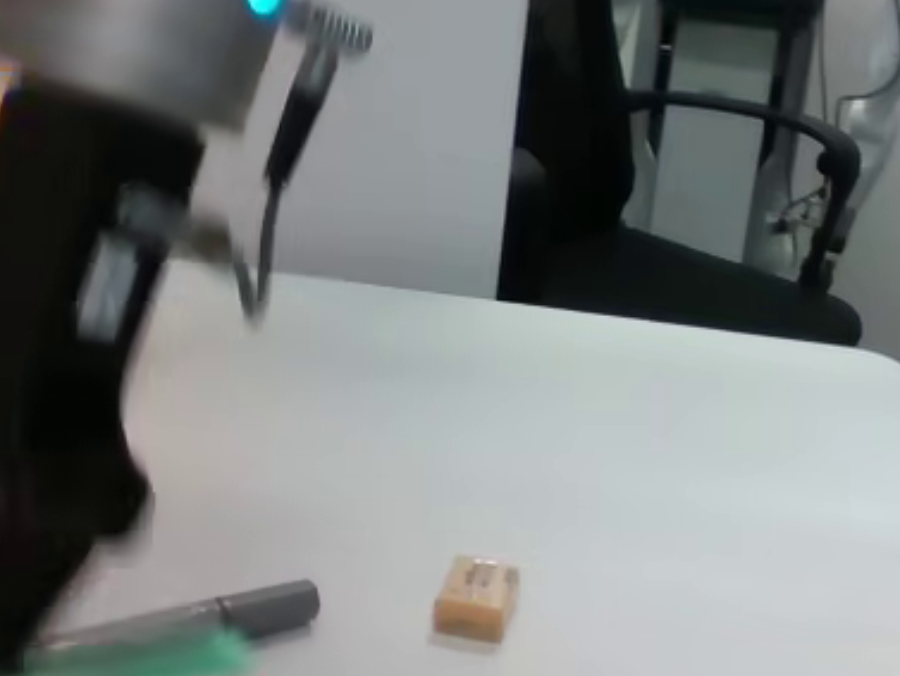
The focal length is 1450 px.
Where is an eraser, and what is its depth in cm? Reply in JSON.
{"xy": [478, 598], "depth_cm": 45.9}
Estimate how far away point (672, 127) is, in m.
2.534
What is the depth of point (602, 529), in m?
0.547
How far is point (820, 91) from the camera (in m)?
2.548
